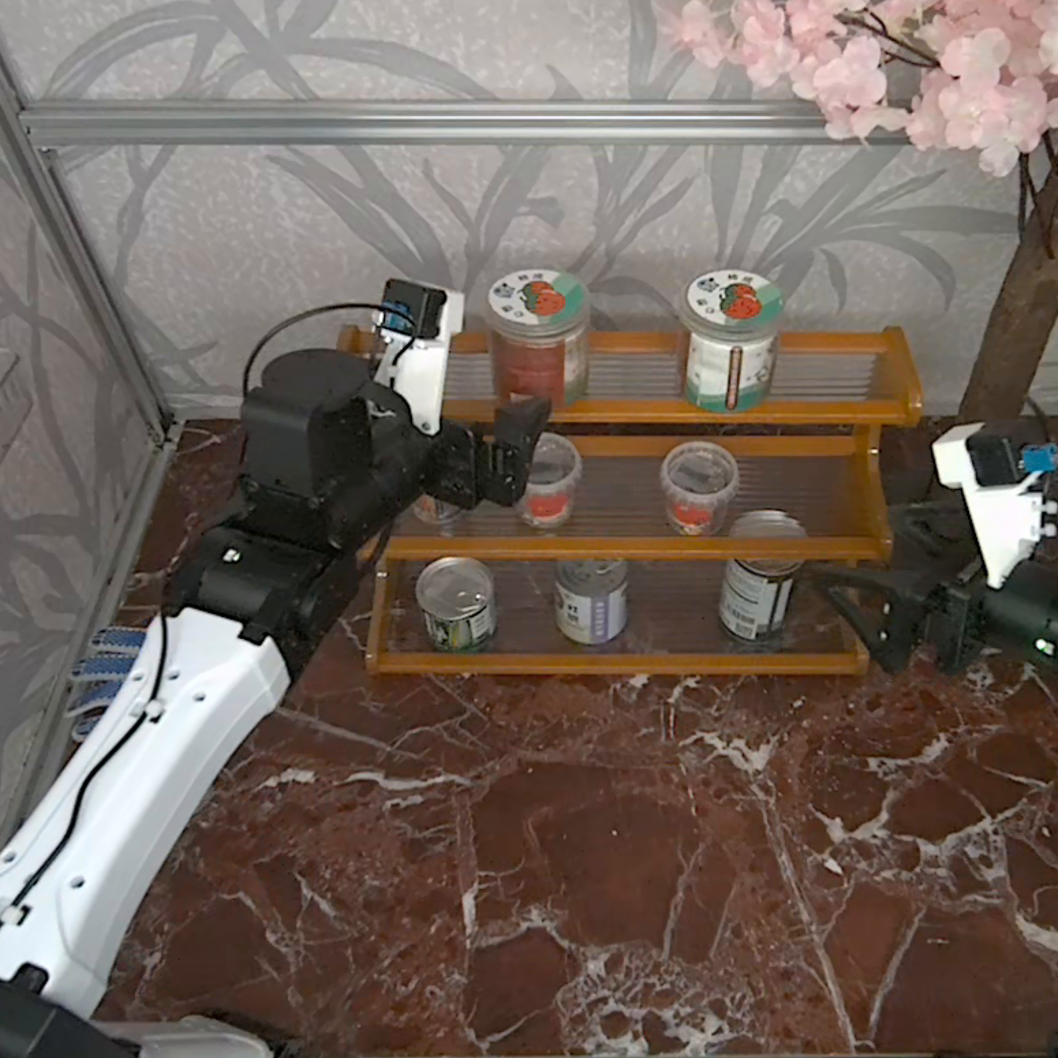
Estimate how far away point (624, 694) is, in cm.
99.1
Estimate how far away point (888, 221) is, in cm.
108.4
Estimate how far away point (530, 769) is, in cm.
94.1
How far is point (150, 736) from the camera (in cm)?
46.6
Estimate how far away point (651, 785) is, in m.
0.930
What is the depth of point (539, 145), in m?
1.008
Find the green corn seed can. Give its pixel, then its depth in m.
(453, 593), 0.974 m
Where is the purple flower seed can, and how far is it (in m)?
(591, 595), 0.957 m
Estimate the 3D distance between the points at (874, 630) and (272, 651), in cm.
35.3
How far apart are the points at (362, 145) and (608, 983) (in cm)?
81.2
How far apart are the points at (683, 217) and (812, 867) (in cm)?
65.8
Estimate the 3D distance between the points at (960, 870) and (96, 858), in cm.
72.0
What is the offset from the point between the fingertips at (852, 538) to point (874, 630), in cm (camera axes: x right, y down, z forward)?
-0.1, 5.4, -5.5
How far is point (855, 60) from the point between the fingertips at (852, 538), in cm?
30.1
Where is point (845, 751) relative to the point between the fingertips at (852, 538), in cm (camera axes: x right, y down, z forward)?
6.6, 21.3, 27.8
